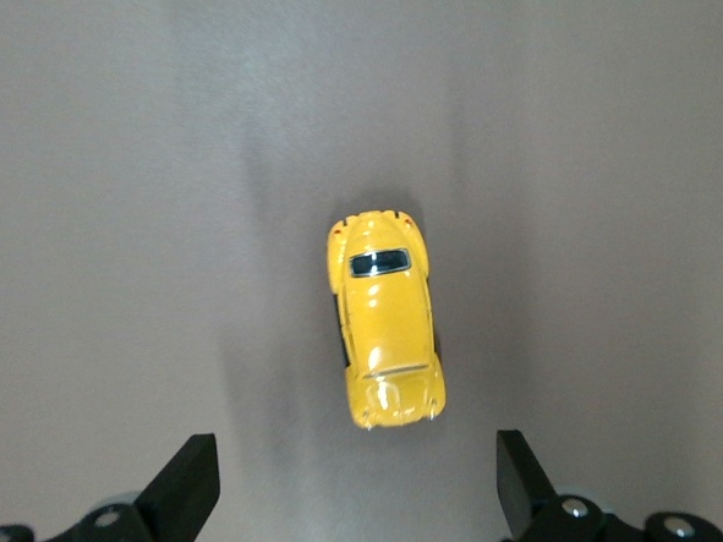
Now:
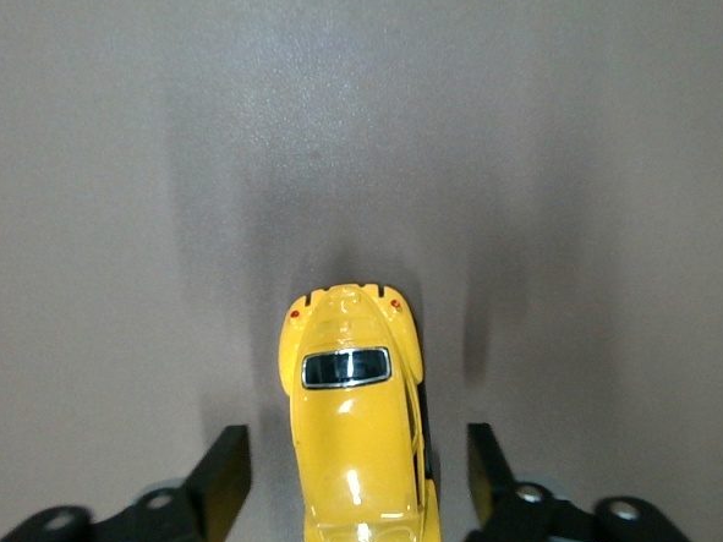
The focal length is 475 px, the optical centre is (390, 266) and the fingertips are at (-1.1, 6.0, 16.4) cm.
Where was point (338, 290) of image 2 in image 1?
[366, 215]
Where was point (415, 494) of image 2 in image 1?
[429, 348]
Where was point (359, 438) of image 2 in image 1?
[389, 310]
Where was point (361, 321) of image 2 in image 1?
[386, 232]
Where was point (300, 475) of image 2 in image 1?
[343, 344]
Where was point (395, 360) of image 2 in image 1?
[412, 257]
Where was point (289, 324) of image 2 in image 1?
[333, 238]
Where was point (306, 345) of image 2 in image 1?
[349, 250]
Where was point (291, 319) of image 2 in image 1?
[335, 235]
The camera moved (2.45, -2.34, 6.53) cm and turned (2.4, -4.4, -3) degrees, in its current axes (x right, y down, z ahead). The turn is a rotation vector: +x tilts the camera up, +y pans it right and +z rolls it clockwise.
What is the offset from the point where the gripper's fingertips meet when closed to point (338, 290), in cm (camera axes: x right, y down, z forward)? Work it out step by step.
Same point in image 1: (366, 215)
Lens distortion: small
With the camera's turn undone = (366, 215) rotated by (-2.4, 4.4, 3) degrees = (405, 235)
Parallax in x = 405 - 338 = 67 px
Pixels from centre = 405 - 390 = 15 px
Depth = (focal length × move right - pixels from centre × move ahead) / parallax = (475 × 2.45 - 15 × 6.53) / 67 = (1163.75 - 97.95) / 67 = 1065.8 / 67 = 15.9 cm
Right of the camera = (x - centre x) × depth / focal length = (338 - 390) × 15.9 / 475 = -1.7 cm
Down from the camera = (y - centre y) × depth / focal length = (290 - 266) × 15.9 / 475 = 0.8 cm
From the fingertips = (right, down, depth) - fingertips = (-1.7, 0.8, 15.9) - (-1.1, 6.0, 16.4) = (-0.6, -5.2, -0.5) cm
Would closing now pinch that exact spot? no
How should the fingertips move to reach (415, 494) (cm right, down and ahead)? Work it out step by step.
Same point in image 1: (429, 348)
Lens distortion: small
With the camera's turn undone = (429, 348) rotated by (-2.4, 4.4, 3) degrees = (462, 372)
Parallax in y = 372 - 494 = -122 px
Pixels from centre = 372 - 266 = 106 px
Depth = (focal length × move down - pixels from centre × move ahead) / parallax = (475 × (-2.34) - 106 × 6.53) / (-122) = (-1111.5 - 692.18) / (-122) = -1803.68 / (-122) = 14.8 cm
Right of the camera = (x - centre x) × depth / focal length = (415 - 390) × 14.8 / 475 = 0.8 cm
Down from the camera = (y - centre y) × depth / focal length = (494 - 266) × 14.8 / 475 = 7.1 cm
From the fingertips = (right, down, depth) - fingertips = (0.8, 7.1, 14.8) - (-1.1, 6.0, 16.4) = (1.9, 1.1, -1.6) cm
Would closing now pinch that exact spot? maybe
